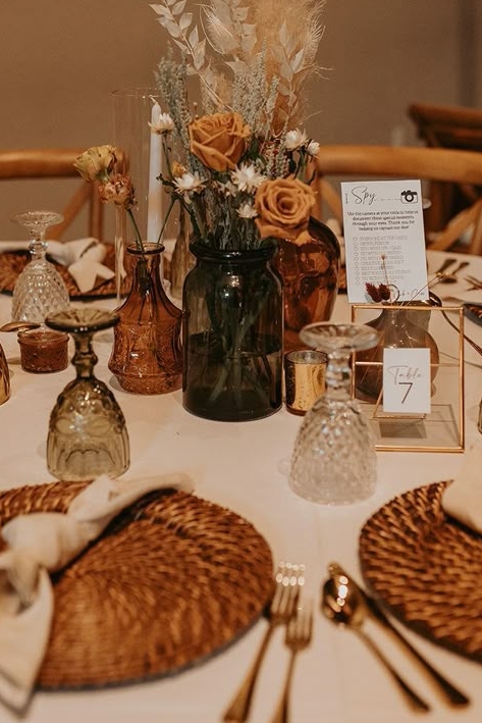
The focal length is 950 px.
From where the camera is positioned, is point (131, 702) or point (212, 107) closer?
point (131, 702)

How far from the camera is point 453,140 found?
3236 millimetres

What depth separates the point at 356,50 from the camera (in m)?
4.11

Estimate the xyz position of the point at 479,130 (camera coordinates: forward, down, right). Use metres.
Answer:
(3.10, -0.75, 0.77)

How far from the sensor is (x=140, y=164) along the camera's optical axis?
4.67ft

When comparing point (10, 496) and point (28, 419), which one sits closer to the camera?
point (10, 496)

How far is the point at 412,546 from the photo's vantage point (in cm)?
86

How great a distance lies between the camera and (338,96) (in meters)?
4.10

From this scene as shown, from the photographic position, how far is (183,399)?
1.20m

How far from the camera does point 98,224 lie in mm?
2446

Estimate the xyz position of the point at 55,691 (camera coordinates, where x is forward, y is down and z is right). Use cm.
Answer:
(69, 24, -13)

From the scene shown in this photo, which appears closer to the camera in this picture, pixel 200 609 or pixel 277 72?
pixel 200 609

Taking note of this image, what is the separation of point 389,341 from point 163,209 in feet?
1.46

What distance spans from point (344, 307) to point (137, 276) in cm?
47

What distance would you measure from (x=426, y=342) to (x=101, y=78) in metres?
2.33

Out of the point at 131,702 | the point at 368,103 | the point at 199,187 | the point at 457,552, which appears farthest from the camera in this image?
the point at 368,103

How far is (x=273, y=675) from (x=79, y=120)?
2747 millimetres

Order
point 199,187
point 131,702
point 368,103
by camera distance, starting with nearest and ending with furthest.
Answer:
point 131,702 → point 199,187 → point 368,103

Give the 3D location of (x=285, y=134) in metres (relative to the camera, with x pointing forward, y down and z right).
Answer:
(1.09, -0.26, 0.05)

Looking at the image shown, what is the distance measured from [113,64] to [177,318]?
2219mm

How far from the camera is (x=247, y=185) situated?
102 centimetres

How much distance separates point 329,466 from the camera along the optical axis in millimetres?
962

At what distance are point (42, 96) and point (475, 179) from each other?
151 cm
